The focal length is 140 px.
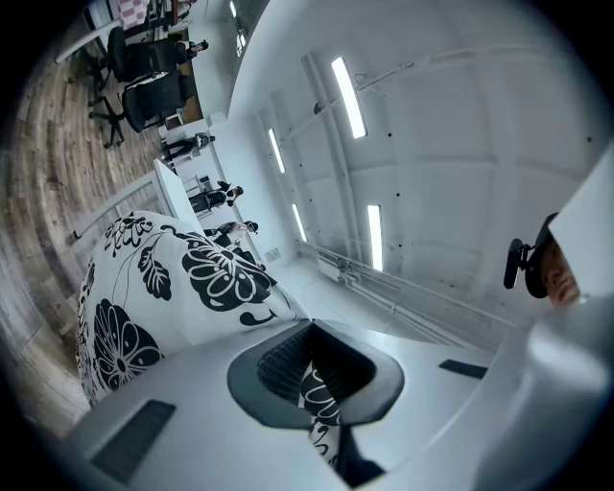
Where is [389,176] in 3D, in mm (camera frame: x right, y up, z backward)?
(1368, 1189, -2142)

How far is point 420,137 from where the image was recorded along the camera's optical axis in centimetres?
143.6

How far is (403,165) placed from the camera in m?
1.858

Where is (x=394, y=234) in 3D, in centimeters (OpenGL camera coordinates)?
(163.1, 23.3, -250.3)

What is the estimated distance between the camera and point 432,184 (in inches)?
63.83

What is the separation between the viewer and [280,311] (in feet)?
0.353

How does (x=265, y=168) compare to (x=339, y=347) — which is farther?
(x=265, y=168)

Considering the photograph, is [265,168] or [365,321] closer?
[365,321]

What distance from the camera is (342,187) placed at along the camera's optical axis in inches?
118.48

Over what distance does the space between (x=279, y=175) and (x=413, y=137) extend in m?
3.858

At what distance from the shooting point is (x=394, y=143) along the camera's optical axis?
1.786m

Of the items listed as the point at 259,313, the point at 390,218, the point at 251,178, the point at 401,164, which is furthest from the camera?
the point at 251,178

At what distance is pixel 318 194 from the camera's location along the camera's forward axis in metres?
3.830

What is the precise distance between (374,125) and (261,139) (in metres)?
3.593

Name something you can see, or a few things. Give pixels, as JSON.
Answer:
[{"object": "cushion", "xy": [172, 288]}]

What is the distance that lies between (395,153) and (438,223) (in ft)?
4.196

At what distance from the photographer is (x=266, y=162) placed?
13.759ft

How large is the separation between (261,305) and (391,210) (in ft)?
9.249
